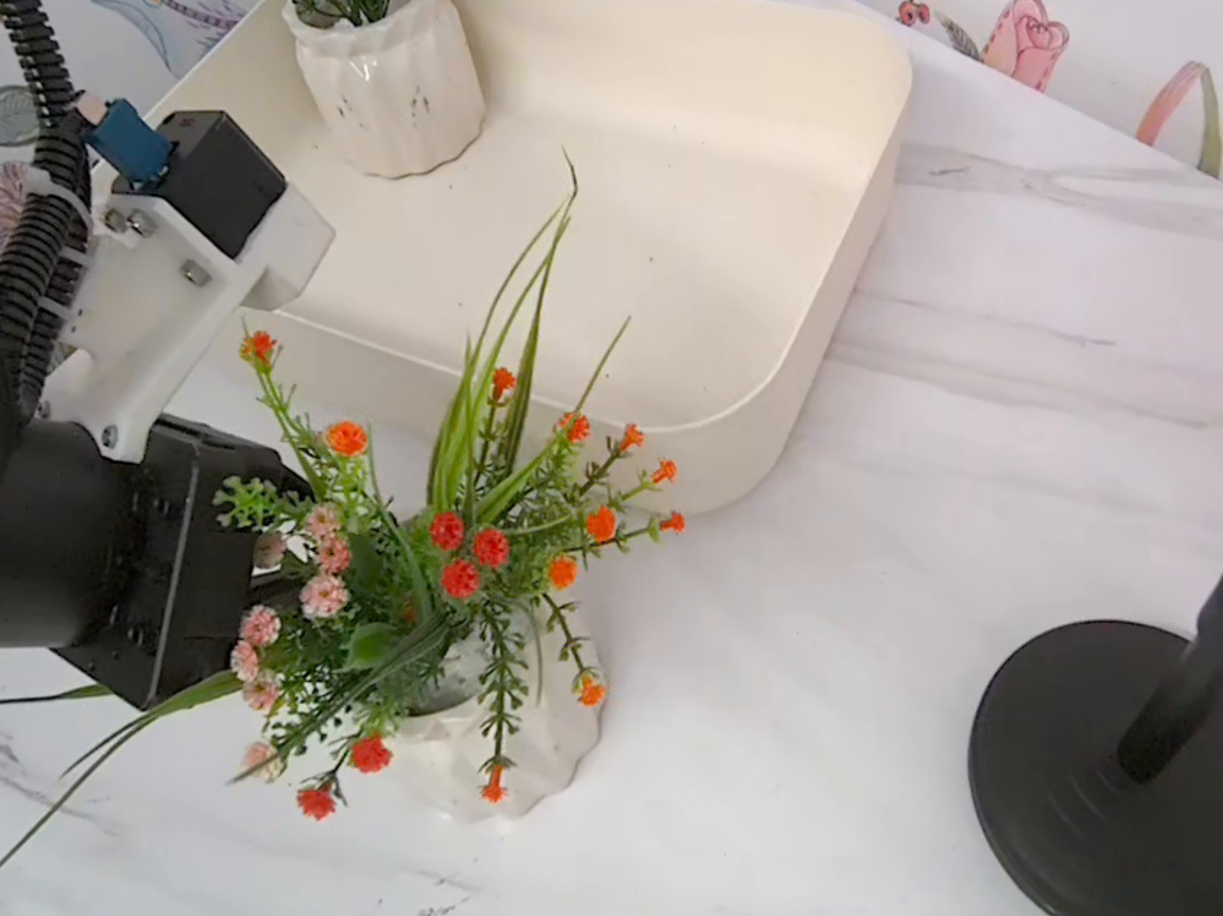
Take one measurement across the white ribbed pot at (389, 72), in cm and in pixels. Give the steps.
True span ≈ 8.7 cm
Opposite edges: (314, 96), (471, 52)
Apparent span = sqrt((471 - 314)^2 + (96 - 52)^2) = 163 px
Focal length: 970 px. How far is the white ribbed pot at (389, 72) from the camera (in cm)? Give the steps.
Distance = focal length * true span / apparent span = 970 * 8.7 / 163 = 51.8 cm
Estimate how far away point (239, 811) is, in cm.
38.6
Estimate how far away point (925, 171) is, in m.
0.536
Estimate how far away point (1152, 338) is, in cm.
46.4
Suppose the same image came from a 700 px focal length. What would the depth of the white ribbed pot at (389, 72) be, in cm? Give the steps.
Distance = focal length * true span / apparent span = 700 * 8.7 / 163 = 37.4 cm
